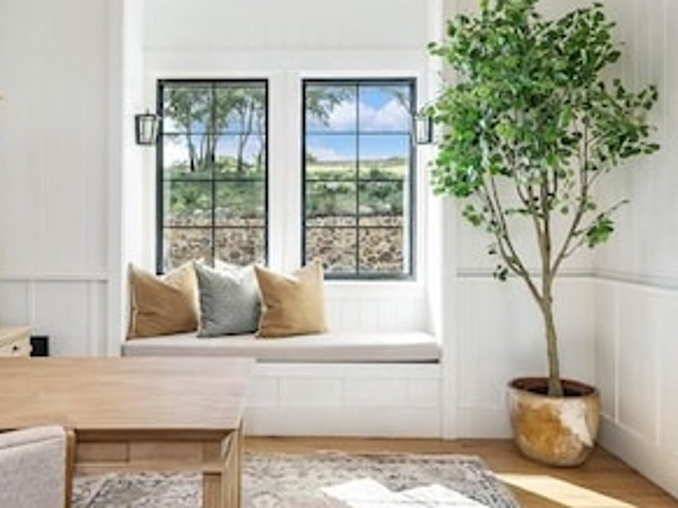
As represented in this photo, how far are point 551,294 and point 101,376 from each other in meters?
2.39

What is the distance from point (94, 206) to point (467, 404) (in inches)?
95.9

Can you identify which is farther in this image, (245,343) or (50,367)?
(245,343)

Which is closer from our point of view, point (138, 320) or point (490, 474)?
point (490, 474)

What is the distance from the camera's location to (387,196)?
457cm

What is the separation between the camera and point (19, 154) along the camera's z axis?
147 inches

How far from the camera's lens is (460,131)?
3301mm

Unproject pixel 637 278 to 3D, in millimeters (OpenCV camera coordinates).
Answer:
(1493, 114, 3507)

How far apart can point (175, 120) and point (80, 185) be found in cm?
95

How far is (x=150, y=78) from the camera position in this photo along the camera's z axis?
440 cm

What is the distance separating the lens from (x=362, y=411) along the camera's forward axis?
12.5 feet

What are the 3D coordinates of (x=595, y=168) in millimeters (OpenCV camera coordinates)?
(1288, -441, 3476)

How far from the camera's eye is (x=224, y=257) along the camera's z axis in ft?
14.8

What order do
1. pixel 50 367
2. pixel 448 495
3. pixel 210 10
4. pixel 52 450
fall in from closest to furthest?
pixel 52 450 < pixel 50 367 < pixel 448 495 < pixel 210 10

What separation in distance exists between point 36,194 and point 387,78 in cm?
241

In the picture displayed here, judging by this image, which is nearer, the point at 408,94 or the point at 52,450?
the point at 52,450

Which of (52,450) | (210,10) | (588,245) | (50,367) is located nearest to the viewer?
(52,450)

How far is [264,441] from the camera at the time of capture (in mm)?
3702

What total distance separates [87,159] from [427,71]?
7.46 feet

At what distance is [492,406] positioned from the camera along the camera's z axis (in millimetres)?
3890

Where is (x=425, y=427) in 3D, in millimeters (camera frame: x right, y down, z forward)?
(468, 971, 3848)

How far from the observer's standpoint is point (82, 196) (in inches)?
149

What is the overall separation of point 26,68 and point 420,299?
286 centimetres
